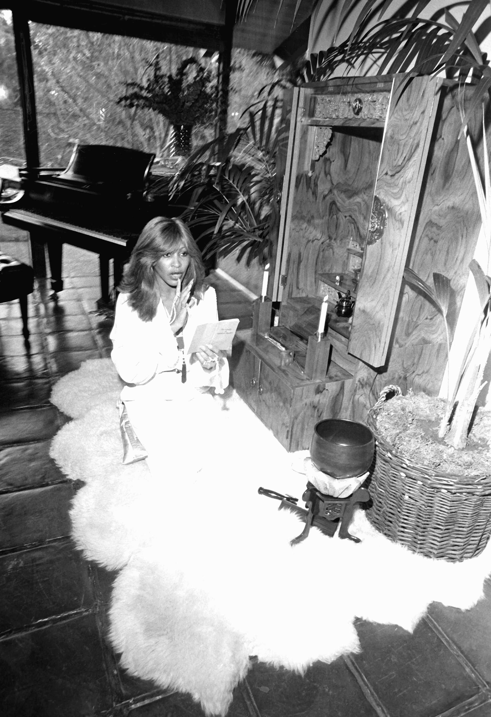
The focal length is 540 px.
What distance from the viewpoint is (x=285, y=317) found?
3299 mm

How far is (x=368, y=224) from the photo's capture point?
2301mm

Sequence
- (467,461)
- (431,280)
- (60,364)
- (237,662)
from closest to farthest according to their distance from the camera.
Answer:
(237,662) → (467,461) → (431,280) → (60,364)

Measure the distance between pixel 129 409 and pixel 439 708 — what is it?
171cm

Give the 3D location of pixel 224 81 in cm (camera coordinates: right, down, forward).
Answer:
(-17, -220, 431)

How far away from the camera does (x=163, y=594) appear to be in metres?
1.94

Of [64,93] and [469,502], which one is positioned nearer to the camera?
[469,502]

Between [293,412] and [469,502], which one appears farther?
[293,412]

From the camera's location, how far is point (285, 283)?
3270mm

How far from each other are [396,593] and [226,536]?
0.68 meters

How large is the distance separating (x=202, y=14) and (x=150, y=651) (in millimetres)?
4306

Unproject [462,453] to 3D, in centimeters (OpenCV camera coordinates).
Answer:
(84, 37, 210)

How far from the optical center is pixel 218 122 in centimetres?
443

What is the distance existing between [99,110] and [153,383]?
285 centimetres

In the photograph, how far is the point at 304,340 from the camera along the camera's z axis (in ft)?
9.82

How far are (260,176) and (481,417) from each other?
7.20ft

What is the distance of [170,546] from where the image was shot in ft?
7.04

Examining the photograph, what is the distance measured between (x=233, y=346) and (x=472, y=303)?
4.53ft

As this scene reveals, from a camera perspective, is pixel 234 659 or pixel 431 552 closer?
pixel 234 659

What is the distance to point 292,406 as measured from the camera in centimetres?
267

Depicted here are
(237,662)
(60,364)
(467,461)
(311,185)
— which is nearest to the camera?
(237,662)

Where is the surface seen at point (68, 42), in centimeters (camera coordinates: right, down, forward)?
(-137, -244, 419)

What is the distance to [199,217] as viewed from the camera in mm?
4172
